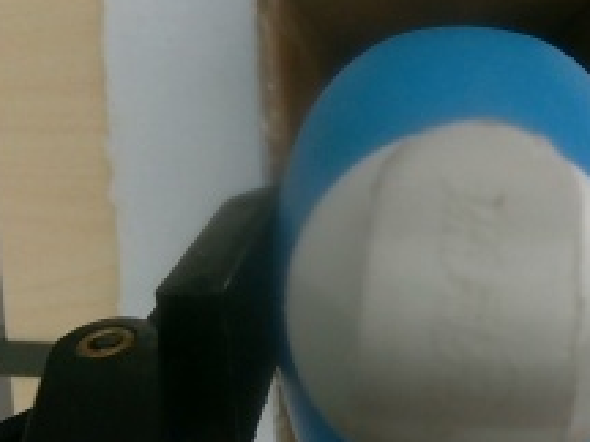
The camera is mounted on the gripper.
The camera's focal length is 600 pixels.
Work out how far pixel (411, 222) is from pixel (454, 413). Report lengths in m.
0.023
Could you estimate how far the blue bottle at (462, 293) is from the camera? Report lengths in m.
0.067
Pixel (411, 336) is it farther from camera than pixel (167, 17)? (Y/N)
N.
